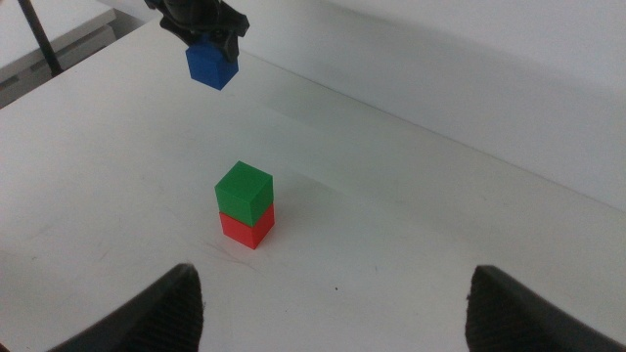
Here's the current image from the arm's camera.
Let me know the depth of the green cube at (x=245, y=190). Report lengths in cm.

51.8 centimetres

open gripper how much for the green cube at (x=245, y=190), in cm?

6.9 centimetres

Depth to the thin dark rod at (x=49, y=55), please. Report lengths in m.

0.786 metres

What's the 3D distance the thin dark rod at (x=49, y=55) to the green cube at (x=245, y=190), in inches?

20.6 inches

